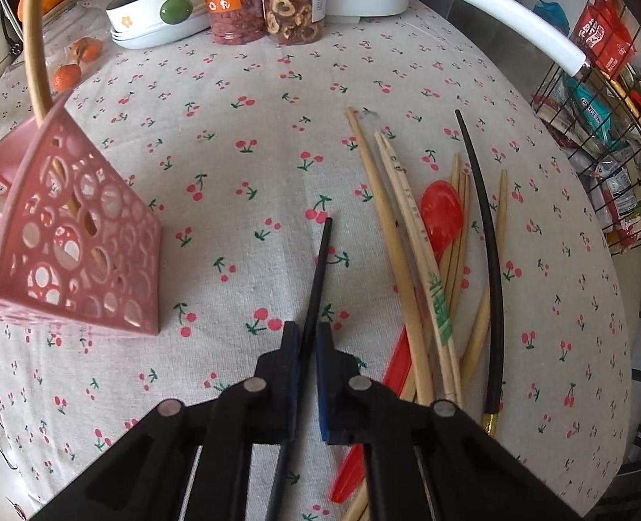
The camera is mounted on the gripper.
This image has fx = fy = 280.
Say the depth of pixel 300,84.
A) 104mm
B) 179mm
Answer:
B) 179mm
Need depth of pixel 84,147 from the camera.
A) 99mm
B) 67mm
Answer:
B) 67mm
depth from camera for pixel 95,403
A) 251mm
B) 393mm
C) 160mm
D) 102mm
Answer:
D) 102mm
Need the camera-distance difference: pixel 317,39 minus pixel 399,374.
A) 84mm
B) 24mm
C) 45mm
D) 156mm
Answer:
A) 84mm
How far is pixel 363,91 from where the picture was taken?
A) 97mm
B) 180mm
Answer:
B) 180mm
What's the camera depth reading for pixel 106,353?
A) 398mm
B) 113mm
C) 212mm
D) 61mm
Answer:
B) 113mm
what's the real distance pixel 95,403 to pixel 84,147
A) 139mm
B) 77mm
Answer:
A) 139mm
